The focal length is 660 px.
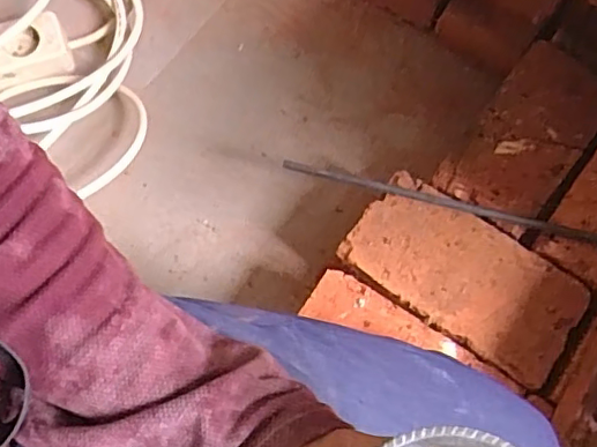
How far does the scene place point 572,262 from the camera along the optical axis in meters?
0.551

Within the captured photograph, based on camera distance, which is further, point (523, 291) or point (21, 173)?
point (523, 291)

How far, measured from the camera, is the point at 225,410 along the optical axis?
295 mm

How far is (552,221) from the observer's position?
563 millimetres

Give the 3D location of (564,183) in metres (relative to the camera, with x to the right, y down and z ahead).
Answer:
(0.236, -0.036, 0.583)

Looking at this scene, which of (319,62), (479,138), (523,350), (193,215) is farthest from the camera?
(319,62)

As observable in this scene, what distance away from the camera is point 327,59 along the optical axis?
73.6cm

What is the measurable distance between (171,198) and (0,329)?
1.256ft

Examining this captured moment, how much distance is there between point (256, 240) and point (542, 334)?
28.3cm

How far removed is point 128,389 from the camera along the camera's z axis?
29.7 centimetres

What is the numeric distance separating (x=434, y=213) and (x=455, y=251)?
0.122ft

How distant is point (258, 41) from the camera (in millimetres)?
739

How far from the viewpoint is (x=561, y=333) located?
530 mm

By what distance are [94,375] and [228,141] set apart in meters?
0.428

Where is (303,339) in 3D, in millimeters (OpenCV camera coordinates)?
(3, 67, 381)

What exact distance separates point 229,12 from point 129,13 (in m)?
0.113

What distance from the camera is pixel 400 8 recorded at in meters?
0.740

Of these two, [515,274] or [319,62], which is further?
[319,62]

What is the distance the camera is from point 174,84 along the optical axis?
713mm

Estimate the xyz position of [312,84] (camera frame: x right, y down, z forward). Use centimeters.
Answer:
(1.5, -15.1, 72.1)

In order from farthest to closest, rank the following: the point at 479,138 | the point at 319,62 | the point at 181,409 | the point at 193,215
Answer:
the point at 319,62 → the point at 193,215 → the point at 479,138 → the point at 181,409

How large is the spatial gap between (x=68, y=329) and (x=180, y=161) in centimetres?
40.5
